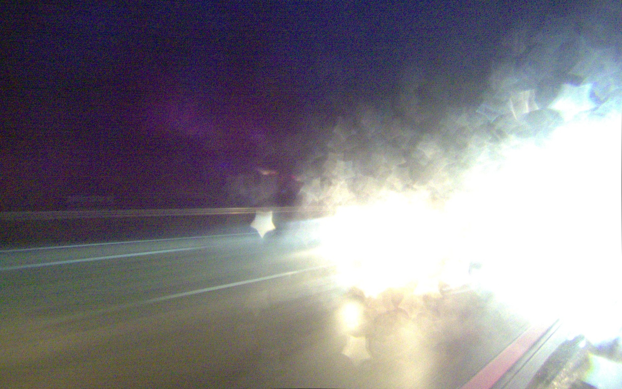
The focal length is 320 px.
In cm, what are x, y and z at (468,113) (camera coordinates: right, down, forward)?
(2448, -1116, 4861)

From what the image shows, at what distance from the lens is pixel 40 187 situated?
673 inches

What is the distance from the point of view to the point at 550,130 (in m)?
58.4

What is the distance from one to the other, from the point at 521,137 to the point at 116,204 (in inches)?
2894

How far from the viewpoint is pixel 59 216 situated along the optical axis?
39.1 ft

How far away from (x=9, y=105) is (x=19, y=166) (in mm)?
3049

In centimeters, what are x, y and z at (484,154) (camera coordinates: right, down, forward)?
(2664, -525, 4831)

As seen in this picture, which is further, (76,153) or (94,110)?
(94,110)

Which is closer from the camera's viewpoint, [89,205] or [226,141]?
[89,205]

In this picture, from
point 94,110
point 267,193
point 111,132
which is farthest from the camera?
point 267,193

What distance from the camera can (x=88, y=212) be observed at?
40.8 ft

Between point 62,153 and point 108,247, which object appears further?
point 62,153

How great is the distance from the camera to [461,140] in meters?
51.7

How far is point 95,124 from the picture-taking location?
74.5 feet

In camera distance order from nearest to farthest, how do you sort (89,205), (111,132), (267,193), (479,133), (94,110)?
(89,205)
(111,132)
(94,110)
(267,193)
(479,133)

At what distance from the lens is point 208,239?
10.0 m

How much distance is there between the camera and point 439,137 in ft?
158

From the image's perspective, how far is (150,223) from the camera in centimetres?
1356

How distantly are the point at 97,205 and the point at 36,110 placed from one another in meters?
9.63

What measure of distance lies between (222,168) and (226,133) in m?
4.27

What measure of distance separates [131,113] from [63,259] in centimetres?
1413

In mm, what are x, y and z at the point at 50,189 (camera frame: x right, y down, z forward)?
(-13894, -49, 17419)

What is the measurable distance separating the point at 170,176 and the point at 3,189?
783cm
